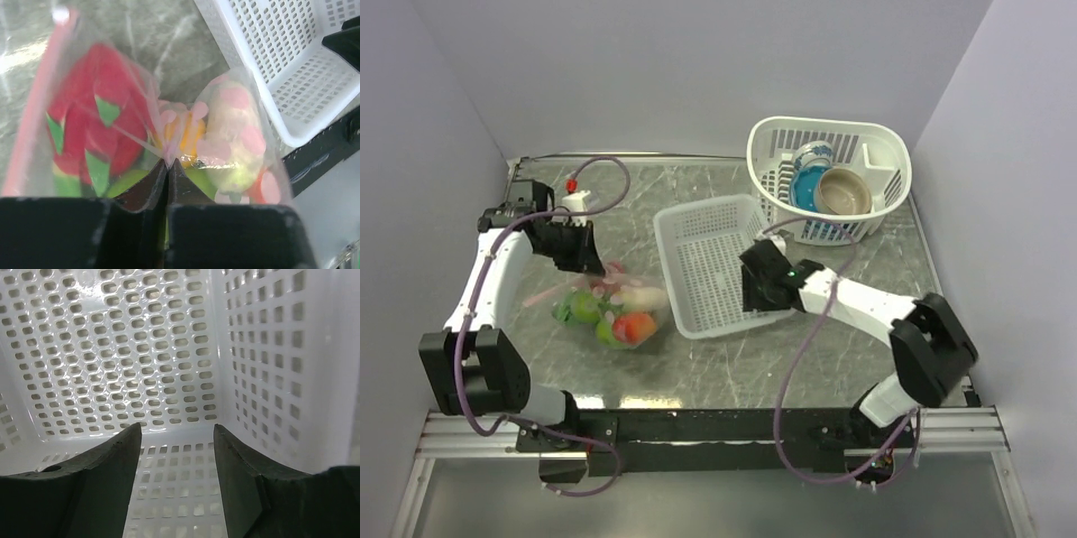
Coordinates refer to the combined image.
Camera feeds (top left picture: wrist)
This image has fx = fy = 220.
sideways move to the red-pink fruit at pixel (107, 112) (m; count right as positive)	-0.07
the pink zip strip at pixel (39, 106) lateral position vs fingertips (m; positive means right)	-0.15
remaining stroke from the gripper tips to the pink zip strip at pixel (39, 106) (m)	0.10
